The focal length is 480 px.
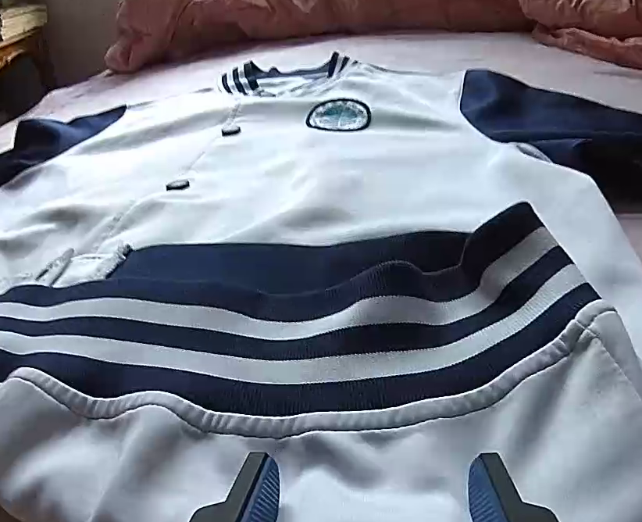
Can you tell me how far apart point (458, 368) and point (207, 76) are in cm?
72.0

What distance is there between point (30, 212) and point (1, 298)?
174 mm

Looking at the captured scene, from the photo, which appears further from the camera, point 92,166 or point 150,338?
point 92,166

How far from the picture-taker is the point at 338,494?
112 millimetres

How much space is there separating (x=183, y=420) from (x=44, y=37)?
5.900 feet

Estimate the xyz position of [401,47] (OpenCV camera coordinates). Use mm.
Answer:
(123, -362, 743)

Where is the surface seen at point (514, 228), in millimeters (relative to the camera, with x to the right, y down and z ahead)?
(73, -14, 173)

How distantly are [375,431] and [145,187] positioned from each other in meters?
0.285

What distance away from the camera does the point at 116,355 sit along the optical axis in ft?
0.510

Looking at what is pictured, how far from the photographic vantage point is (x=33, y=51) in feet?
4.341

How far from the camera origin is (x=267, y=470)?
0.347 feet

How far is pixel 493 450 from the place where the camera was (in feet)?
0.386

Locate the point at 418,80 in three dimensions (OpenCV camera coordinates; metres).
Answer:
(0.104, -0.208, 0.510)

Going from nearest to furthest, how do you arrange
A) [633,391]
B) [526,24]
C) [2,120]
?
[633,391]
[526,24]
[2,120]

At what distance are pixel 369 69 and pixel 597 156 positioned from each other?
34.4 cm

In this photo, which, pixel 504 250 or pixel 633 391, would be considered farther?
pixel 504 250

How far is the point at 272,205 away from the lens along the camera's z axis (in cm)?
27.2

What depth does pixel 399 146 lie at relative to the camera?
351mm

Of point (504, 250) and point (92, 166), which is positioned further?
point (92, 166)

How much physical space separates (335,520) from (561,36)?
906 mm

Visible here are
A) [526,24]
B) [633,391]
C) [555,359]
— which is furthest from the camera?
[526,24]

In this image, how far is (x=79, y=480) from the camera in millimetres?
114

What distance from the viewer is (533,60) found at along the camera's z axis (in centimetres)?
62.9
